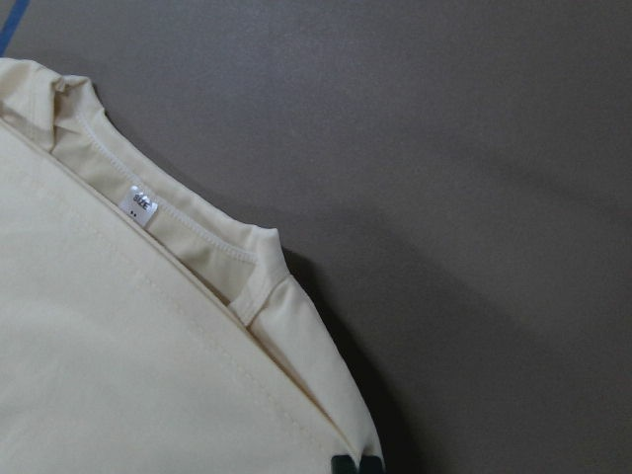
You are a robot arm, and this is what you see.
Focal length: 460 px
Question: Can you tell me which is farther away, the spot at (x=24, y=116) or the spot at (x=478, y=338)?
Answer: spot at (x=24, y=116)

Question: Determine the distance from the spot at (x=498, y=61) to the spot at (x=58, y=230). (in metres) Just the number.
Answer: 0.227

Question: What's the depth to the spot at (x=464, y=400)? (in metres) Just the number.
Answer: 0.180

Question: Can you tell how far the spot at (x=104, y=411) is from the camera? (in metres) Just the number.
Answer: 0.216

Question: Compare the depth of the spot at (x=498, y=61) and the spot at (x=58, y=230); which is closer to the camera?
Answer: spot at (x=498, y=61)

Question: At what distance from the camera does the spot at (x=313, y=101) appear? (in metres) Just the number.
Answer: 0.207

